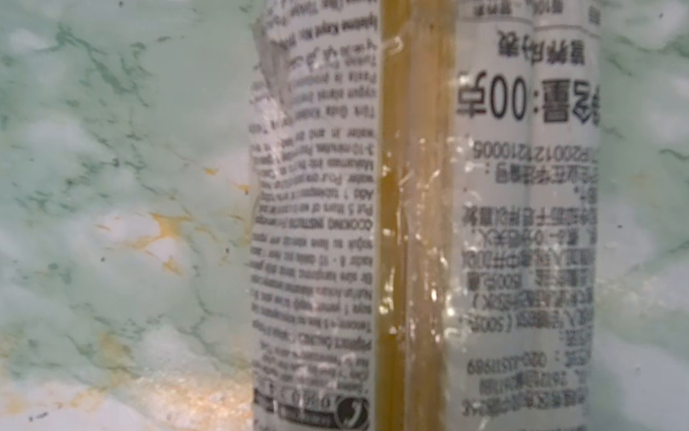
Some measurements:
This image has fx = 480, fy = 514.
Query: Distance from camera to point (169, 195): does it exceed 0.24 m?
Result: nope
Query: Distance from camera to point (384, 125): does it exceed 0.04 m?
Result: yep
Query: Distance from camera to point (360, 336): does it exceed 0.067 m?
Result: yep
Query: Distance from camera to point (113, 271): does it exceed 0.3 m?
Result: nope
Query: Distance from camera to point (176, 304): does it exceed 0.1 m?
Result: yep
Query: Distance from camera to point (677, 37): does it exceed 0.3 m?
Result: nope
